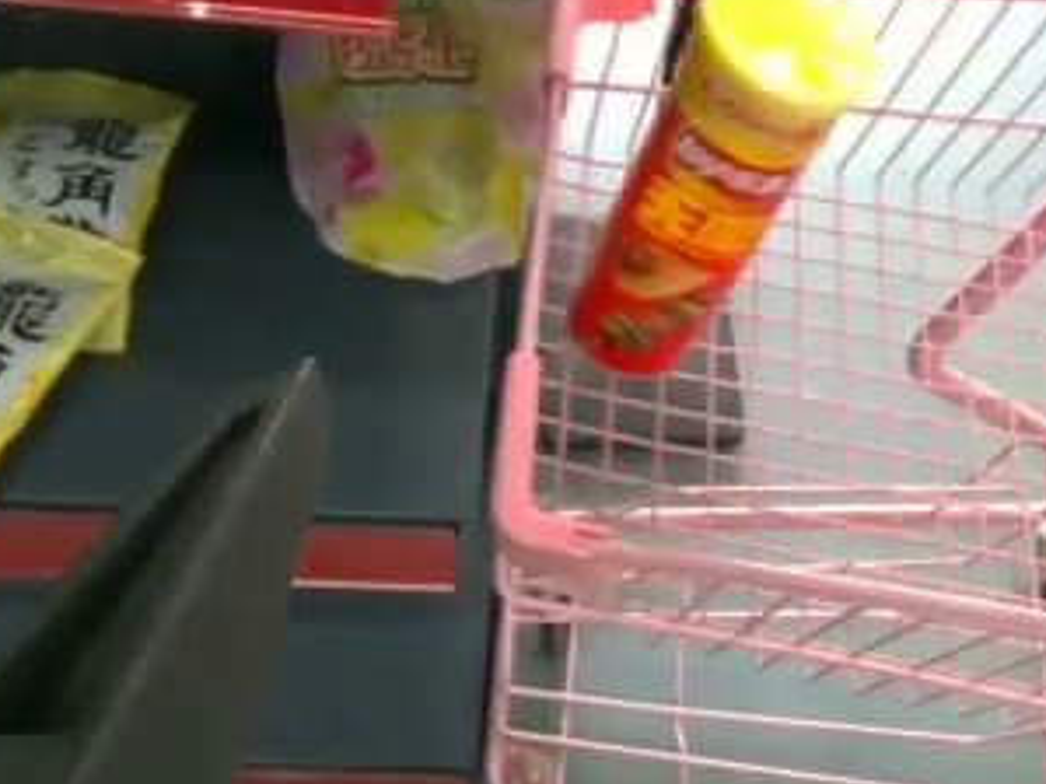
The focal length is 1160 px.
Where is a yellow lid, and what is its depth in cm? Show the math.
Position in the image: (792, 36)
Endpoints: (704, 26), (872, 60)
Apparent size = sqrt((872 - 704)^2 + (60 - 26)^2) = 171 px
True size ≈ 6.4 cm
Distance from the camera = focal length * true size / apparent size = 1160 * 6.4 / 171 = 43.4 cm
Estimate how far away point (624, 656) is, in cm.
108.1
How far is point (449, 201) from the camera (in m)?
0.654
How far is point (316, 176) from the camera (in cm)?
66.5
